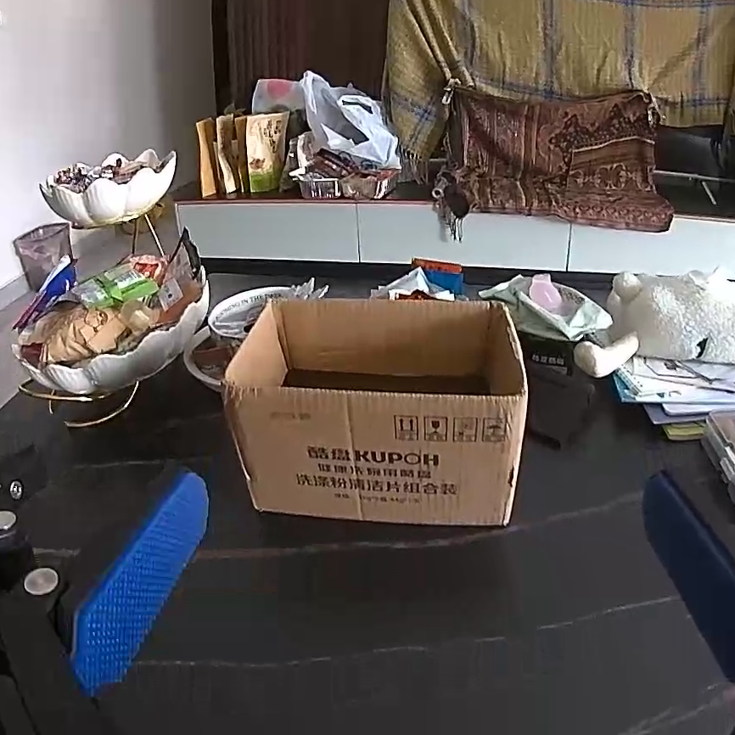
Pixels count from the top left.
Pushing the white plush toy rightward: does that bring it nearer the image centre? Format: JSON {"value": "no"}
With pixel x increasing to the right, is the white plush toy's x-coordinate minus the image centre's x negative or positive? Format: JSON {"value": "positive"}
